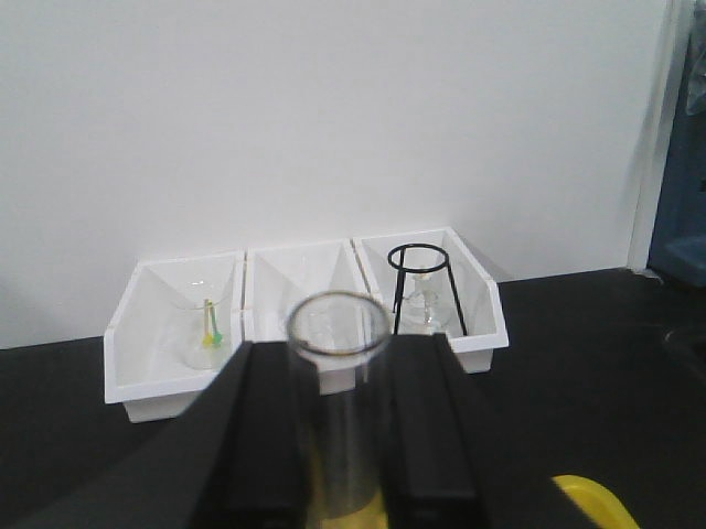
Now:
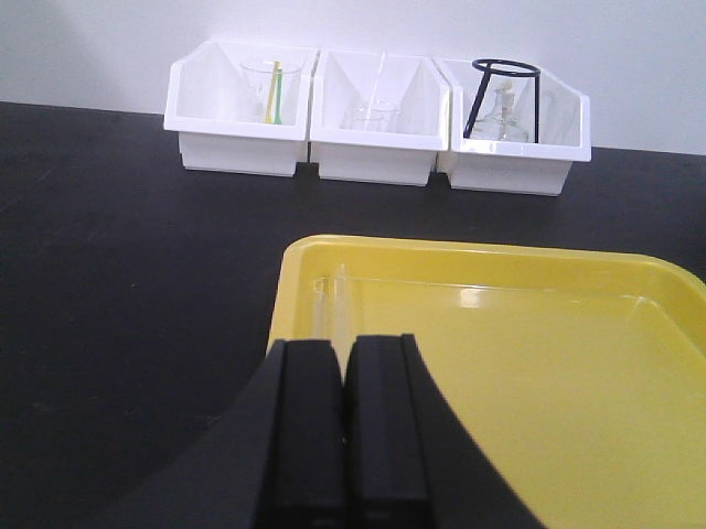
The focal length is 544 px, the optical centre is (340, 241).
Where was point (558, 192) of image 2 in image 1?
[488, 368]
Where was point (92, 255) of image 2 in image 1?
out of view
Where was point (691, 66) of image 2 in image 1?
[583, 201]
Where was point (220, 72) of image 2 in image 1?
[152, 296]
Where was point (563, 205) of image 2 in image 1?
[494, 384]
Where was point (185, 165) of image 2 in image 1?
[132, 420]
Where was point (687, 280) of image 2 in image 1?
[609, 505]
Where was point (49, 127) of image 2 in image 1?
out of view
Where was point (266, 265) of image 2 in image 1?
out of view
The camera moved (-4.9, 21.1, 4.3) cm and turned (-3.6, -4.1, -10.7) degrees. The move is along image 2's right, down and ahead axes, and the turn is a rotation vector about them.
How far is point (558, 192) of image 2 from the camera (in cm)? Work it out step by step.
Same point in image 1: (488, 368)
Lens distortion: small
With the camera's turn undone = (488, 368) rotated by (3.6, 4.1, 10.7) degrees = (505, 364)
Parallax in y = 364 - 192 = 172 px
Pixels from centre = 364 - 241 = 123 px
Depth = (focal length * move down - pixels from centre * move ahead) / parallax = (544 * 21.1 - 123 * 4.3) / 172 = (11478.4 - 528.9) / 172 = 10949.5 / 172 = 63.7 cm
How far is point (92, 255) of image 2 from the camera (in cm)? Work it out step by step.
Same point in image 1: out of view, so can't triangulate
Estimated depth: about 45.0 cm
